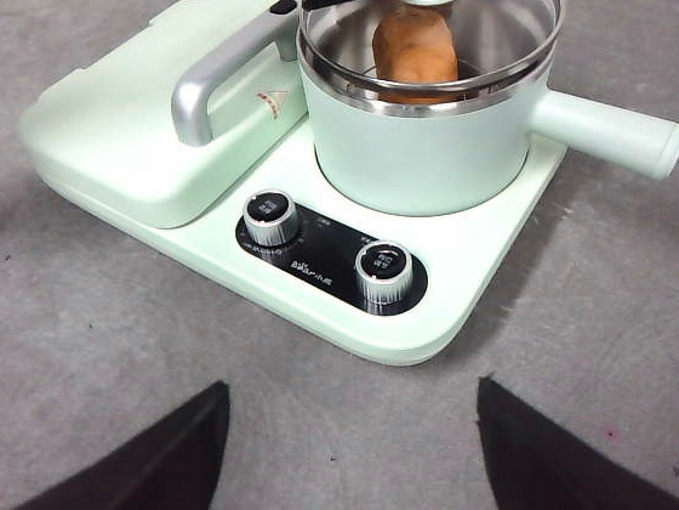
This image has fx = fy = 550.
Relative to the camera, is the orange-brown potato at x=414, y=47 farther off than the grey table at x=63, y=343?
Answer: no
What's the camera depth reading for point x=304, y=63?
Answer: about 32.6 cm
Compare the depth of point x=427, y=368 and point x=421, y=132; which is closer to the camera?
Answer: point x=421, y=132
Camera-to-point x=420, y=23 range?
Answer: about 33.4 cm
